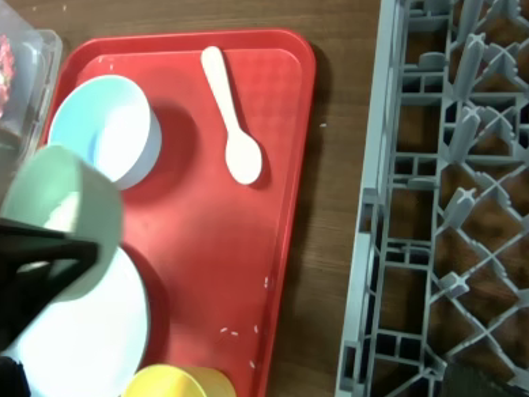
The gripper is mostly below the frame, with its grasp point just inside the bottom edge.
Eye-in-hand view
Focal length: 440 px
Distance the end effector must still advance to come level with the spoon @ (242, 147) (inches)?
about 13.1 inches

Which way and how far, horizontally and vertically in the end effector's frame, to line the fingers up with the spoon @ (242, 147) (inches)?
right by 0.3 inches, then down by 1.6 inches

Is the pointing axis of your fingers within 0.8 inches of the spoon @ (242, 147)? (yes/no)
no

